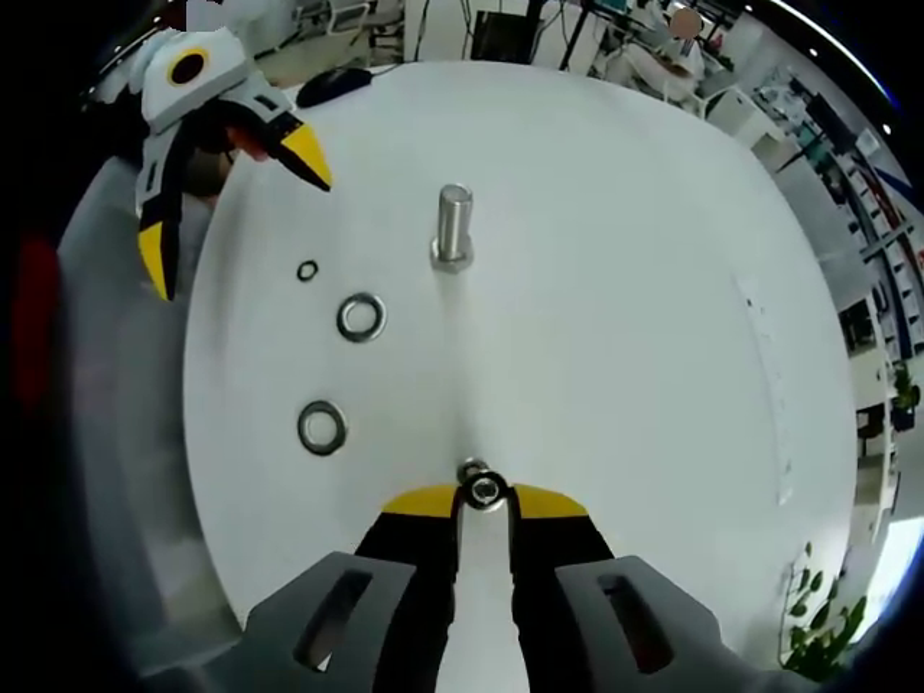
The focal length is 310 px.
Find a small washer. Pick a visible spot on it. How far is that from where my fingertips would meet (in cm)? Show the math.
Where the fingertips would meet: at (483, 493), depth ≈ 12.5 cm
Small washer: at (361, 299), depth ≈ 20.0 cm
Ahead = object depth − fingertip depth = 20.0 − 12.5 = 7.5 cm
Right of the fingertips ≈ -8.2 cm
Down from the fingertips ≈ -9.9 cm
Distance = √(ahead² + right² + down²) = √(7.5² + (-8.2)² + (-9.9)²) = 14.9 cm
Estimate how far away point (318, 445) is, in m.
0.172
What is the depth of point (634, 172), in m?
0.282
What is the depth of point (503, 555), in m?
0.167
